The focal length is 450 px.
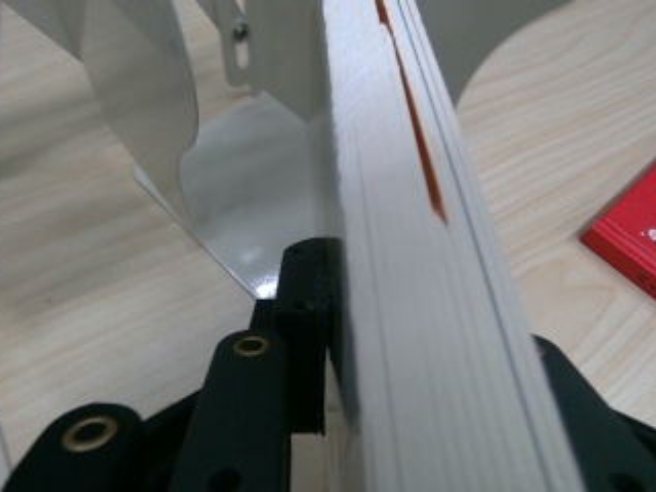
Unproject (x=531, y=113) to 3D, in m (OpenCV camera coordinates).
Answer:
(0.118, -0.077, 0.258)

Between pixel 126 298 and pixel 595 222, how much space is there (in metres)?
0.207

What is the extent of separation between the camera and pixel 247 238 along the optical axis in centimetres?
19.3

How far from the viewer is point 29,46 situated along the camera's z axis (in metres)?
0.253

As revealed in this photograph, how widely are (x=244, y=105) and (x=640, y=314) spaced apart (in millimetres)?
212

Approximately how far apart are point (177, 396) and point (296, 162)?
11.9 cm

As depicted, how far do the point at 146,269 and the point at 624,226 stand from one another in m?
0.211

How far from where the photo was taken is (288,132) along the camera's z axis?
0.230 meters

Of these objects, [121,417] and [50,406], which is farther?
[50,406]

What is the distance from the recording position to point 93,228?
7.49 inches

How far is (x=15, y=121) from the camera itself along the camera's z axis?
0.220 metres

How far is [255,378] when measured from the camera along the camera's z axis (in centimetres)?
6.6

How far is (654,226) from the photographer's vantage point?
20.4cm

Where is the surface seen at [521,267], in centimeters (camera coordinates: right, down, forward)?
(8.6, 1.0, 19.9)

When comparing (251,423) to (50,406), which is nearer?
(251,423)

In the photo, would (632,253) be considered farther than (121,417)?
Yes

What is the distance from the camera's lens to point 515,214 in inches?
8.47
